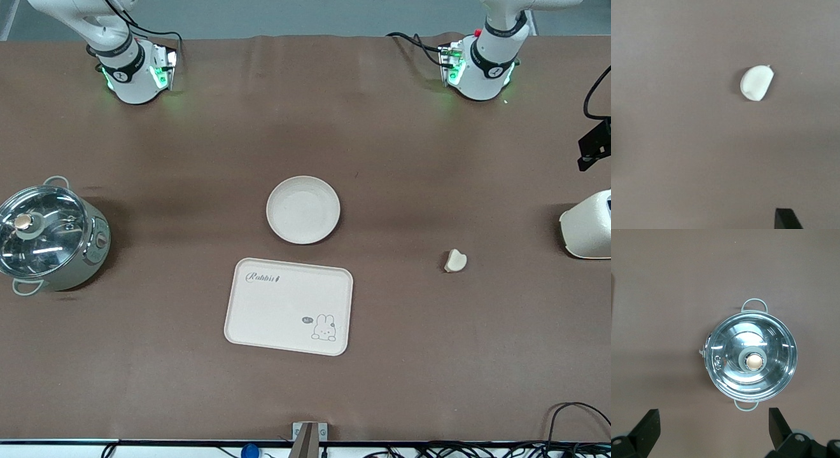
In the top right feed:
By my estimate, the bun at pixel column 755, row 82 is 59.0 centimeters from the camera.
By my estimate, the point at column 671, row 3 is 57.2 centimeters from the camera.
By my estimate, the point at column 659, row 139 is 60.7 centimeters from the camera.
By my estimate, the point at column 634, row 163 is 61.1 centimeters from the camera.
By my estimate, the point at column 612, row 183 is 61.3 centimeters from the camera.
By my estimate, the point at column 766, row 150 is 62.3 centimeters from the camera.
The estimated depth of the point at column 649, row 48 from the camera is 58.1 centimeters.
